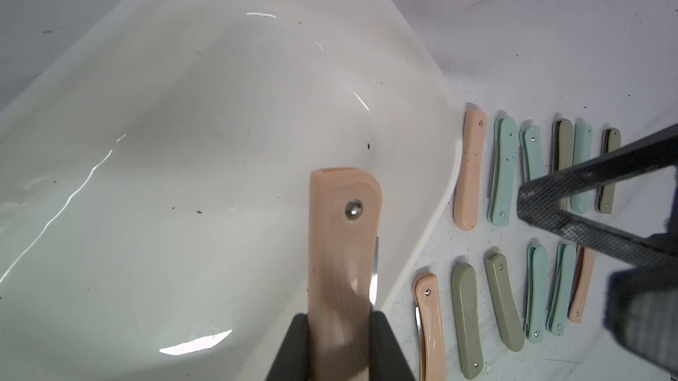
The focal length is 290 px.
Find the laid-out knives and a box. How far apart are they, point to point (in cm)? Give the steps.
Laid-out knives: pixel (469, 170), depth ≈ 25.0 cm
Box: pixel (124, 170), depth ≈ 14.9 cm
Difference across the image ≈ 22.6 cm
Depth difference = 25.0 - 14.9 = 10.1 cm
Total distance = √(difference across the image² + depth difference²) = √(22.6² + 10.1²) = 24.8 cm
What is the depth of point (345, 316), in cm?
8.0
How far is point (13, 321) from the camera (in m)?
0.131
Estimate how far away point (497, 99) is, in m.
0.278
